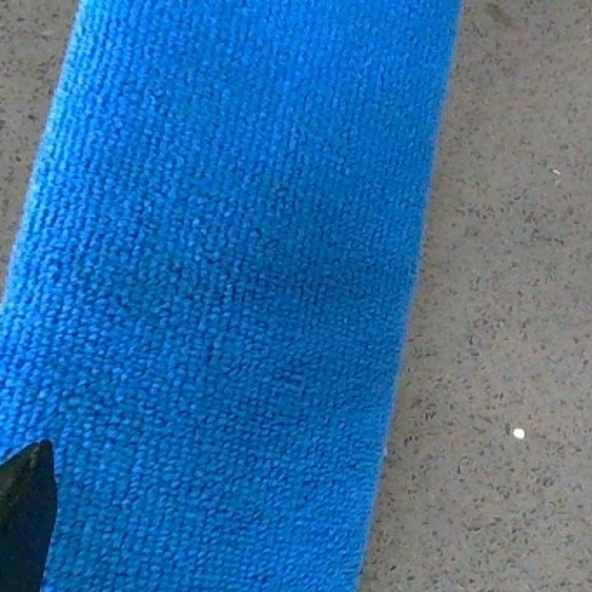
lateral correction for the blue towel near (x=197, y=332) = Left
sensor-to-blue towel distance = 0.15 m
